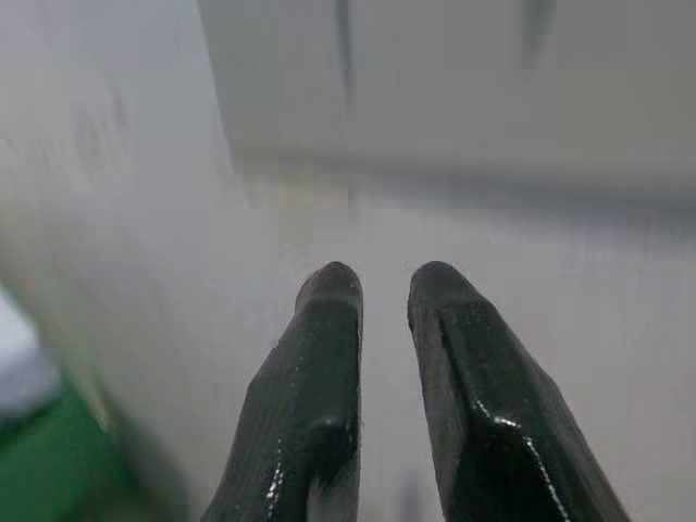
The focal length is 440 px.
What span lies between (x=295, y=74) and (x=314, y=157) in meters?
0.034

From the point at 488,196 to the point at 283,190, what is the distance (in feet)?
0.357

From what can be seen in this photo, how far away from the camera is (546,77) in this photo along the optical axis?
0.114 m

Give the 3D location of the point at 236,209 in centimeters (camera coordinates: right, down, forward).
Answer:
(-6.2, -3.0, 25.7)

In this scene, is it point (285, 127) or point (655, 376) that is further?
point (285, 127)

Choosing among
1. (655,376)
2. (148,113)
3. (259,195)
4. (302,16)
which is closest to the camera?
(655,376)

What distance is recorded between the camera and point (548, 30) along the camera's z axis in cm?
11.0

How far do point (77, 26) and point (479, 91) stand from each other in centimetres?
33.5

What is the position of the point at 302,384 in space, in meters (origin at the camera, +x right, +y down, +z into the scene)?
(-0.006, 0.017, 0.060)

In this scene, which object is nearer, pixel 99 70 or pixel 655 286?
pixel 655 286

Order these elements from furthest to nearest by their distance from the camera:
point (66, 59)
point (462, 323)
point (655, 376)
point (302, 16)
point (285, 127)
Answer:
point (66, 59), point (285, 127), point (302, 16), point (655, 376), point (462, 323)

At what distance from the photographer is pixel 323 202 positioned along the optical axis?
199 mm

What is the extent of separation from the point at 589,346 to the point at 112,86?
34.6 centimetres

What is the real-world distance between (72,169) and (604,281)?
0.522m

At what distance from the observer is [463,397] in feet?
0.200

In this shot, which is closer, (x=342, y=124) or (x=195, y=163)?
(x=342, y=124)

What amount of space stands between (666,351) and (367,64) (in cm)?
12.7

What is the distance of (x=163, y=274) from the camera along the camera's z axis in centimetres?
39.0

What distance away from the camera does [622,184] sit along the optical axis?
0.112m

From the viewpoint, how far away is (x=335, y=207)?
7.65 inches

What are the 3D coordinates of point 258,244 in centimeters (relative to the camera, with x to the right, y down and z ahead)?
(-4.9, -0.9, 25.4)

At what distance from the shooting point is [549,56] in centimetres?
11.2

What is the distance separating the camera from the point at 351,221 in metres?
0.191
